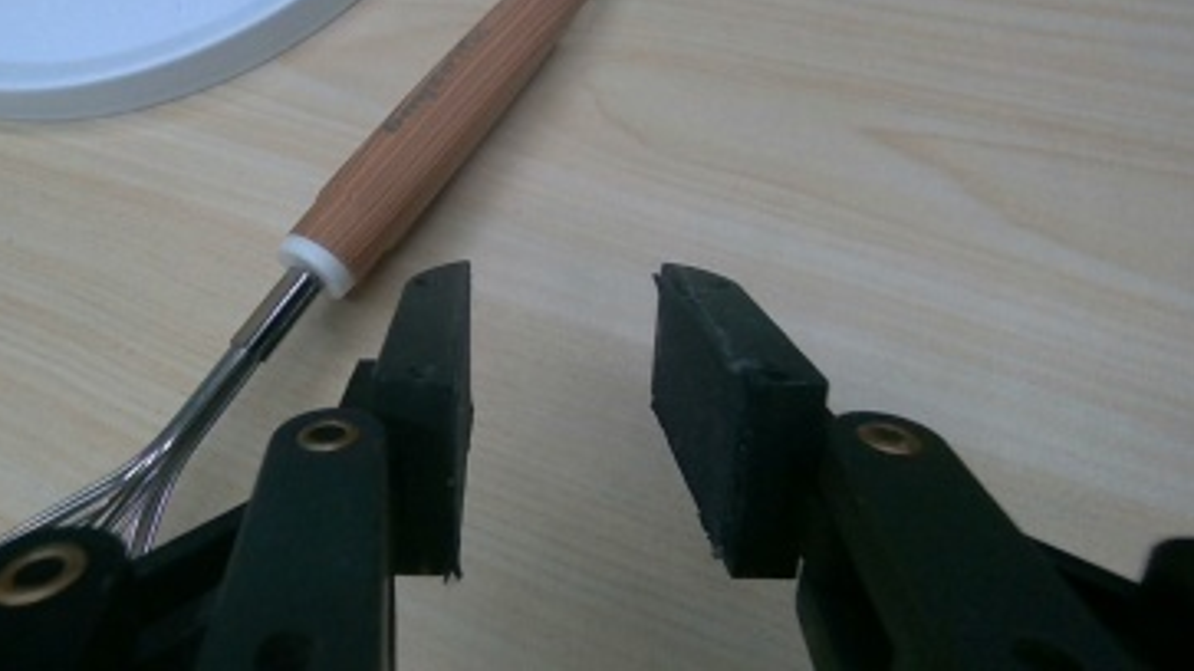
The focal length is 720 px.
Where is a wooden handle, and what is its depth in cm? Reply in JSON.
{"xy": [389, 182], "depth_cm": 15.4}
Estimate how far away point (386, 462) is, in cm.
6.6
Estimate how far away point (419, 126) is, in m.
0.16
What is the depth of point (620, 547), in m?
0.13
